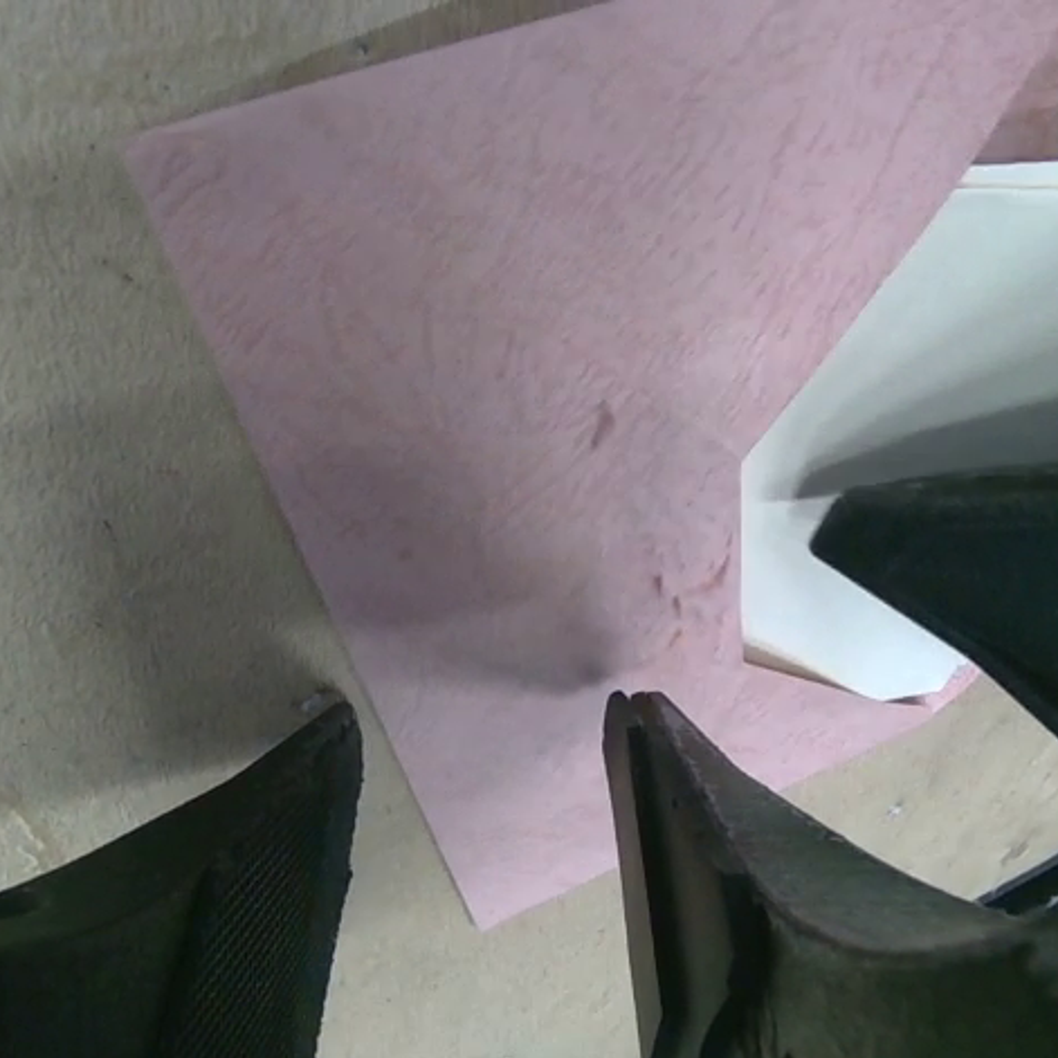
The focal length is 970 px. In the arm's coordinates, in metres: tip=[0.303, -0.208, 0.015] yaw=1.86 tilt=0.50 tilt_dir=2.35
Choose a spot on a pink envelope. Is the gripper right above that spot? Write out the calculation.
Pink envelope: pixel (537, 241)
Going straight down, the gripper lands at: (476, 671)
Error right in the image ~ 0.008 m
Error up in the image ~ 0.069 m
Image right, in the arm's axes = (cos(yaw), sin(yaw)) = (cos(1.86), sin(1.86)) = (-0.285, 0.958)
Image up, in the arm's axes = (-sin(yaw), cos(yaw)) = (-0.958, -0.285)
Move = error right * image right + error up * image up = 0.008 * (-0.285, 0.958) + 0.069 * (-0.958, -0.285) = (-0.068, -0.012) m
New position = tip + move = (0.303, -0.208) + (-0.068, -0.012) = (0.235, -0.220) m
Length of the move = sqrt((-0.068)**2 + (-0.012)**2) = 0.069 m
Lined up (within 0.02 m)? 0.069 >= 0.02, so no
